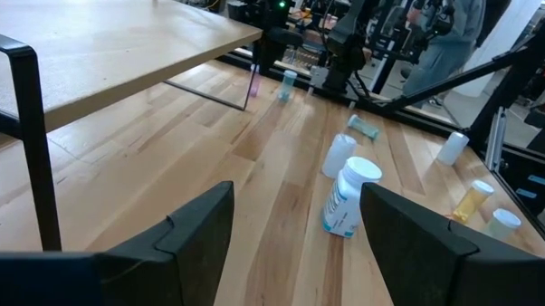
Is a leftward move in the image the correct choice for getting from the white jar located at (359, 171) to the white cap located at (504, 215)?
No
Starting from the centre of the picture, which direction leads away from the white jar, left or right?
Left
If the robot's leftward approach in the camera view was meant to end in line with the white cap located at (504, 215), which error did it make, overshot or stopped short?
Overshot
